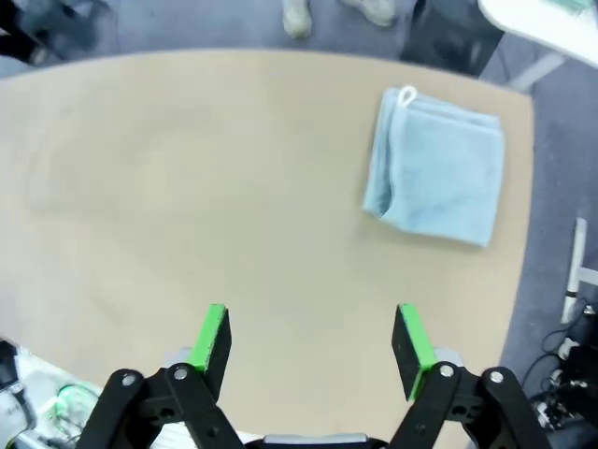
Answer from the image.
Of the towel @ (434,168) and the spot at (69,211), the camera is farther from the spot at (69,211).
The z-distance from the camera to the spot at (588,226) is 120.7 centimeters.
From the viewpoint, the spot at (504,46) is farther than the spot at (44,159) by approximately 71.4 centimeters.
